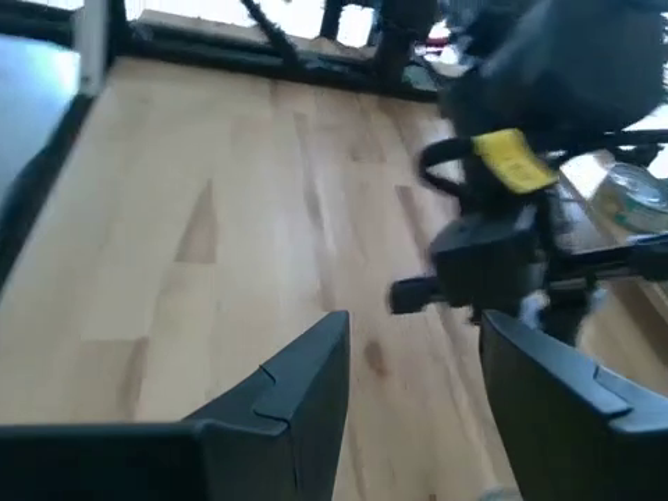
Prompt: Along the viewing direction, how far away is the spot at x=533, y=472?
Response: 7.6 cm

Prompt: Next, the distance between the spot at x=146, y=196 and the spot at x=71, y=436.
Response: 40.8 cm

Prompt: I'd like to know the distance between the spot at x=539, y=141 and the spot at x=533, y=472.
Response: 17.9 cm

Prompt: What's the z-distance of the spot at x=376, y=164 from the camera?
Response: 52.6 cm

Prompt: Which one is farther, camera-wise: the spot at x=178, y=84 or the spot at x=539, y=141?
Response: The spot at x=178, y=84

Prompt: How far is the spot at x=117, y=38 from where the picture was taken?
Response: 57.4 cm

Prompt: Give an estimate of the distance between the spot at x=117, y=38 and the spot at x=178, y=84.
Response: 9.3 cm

